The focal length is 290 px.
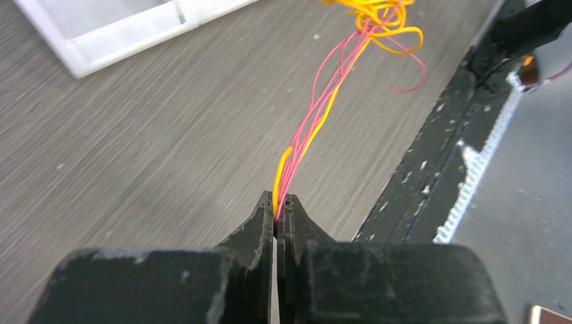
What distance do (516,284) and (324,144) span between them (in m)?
0.38

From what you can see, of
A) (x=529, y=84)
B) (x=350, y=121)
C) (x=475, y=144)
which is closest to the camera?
(x=350, y=121)

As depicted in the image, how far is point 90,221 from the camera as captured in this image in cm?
26.2

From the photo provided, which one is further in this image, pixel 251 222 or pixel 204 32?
pixel 204 32

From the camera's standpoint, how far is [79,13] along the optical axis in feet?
0.90

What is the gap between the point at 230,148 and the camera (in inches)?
12.29

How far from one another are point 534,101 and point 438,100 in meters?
0.22

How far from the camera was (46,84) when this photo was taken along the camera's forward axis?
0.856 ft

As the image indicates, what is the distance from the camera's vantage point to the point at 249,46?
331mm

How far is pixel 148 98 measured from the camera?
0.947 feet

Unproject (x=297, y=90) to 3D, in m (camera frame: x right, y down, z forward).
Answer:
(0.013, -0.086, 0.346)

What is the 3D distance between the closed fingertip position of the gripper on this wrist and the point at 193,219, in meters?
0.17

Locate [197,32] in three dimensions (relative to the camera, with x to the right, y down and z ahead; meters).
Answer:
(-0.095, -0.140, 0.312)

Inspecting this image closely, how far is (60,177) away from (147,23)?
0.516 feet

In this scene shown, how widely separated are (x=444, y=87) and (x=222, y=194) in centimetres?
35.7

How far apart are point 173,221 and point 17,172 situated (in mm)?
134

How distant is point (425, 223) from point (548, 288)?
0.27 m

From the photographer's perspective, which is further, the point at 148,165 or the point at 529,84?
the point at 529,84

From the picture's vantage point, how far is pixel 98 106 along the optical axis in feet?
0.90

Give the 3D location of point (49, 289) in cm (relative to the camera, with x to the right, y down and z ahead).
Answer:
(-2.5, 1.4, 3.1)

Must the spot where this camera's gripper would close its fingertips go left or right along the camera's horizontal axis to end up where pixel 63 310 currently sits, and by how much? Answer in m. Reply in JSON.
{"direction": "left", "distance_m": 0.019}

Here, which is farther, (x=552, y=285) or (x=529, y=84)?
(x=529, y=84)

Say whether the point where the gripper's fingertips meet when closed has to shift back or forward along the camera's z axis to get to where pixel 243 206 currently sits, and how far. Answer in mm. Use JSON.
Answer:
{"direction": "forward", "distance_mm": 161}

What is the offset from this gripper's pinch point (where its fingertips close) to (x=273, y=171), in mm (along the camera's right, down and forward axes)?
(-11, -8, 177)

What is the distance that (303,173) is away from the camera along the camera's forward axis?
338 mm

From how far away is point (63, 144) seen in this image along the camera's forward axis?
26.0 cm

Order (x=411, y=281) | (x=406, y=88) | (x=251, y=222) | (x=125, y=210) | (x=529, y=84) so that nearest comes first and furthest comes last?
(x=411, y=281) < (x=251, y=222) < (x=125, y=210) < (x=406, y=88) < (x=529, y=84)
